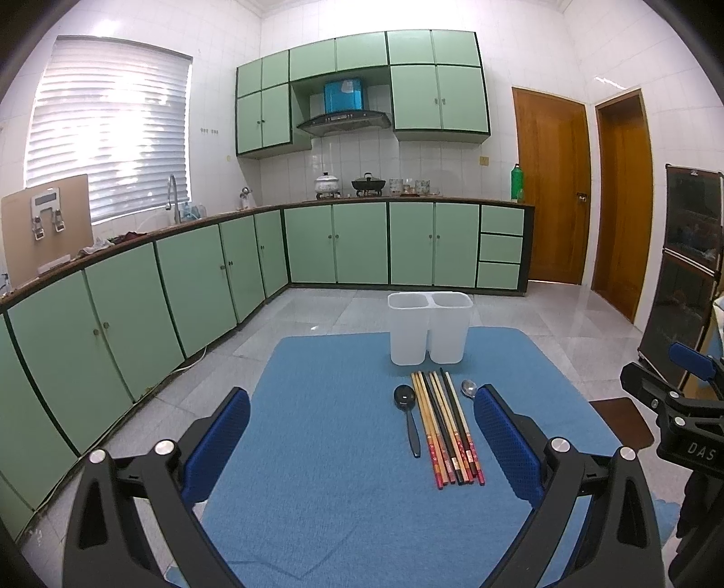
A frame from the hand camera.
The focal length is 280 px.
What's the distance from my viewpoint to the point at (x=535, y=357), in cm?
It's roughly 49.5 centimetres from the lens.

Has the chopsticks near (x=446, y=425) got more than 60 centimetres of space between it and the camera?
No.

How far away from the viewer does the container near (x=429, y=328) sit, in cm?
I'd say 48.7 centimetres.

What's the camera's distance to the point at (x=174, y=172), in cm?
158.5 centimetres, roughly.

